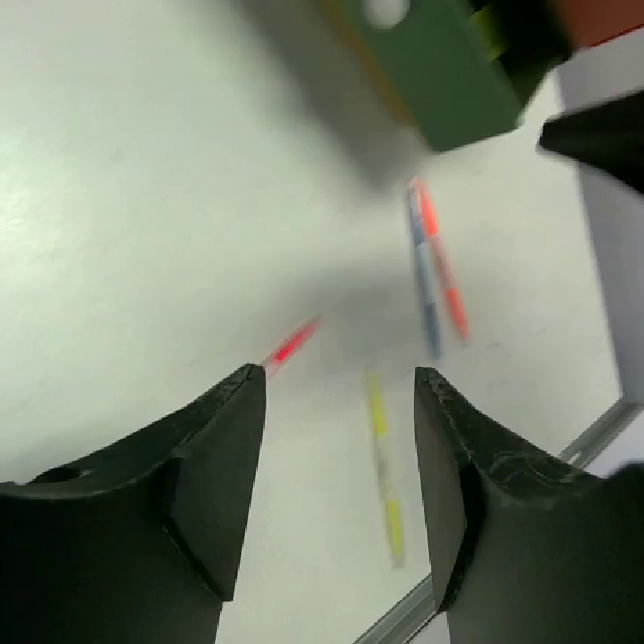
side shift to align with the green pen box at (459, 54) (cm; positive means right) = +5.7
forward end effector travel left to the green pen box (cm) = 20.7
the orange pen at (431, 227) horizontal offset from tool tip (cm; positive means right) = +6.4
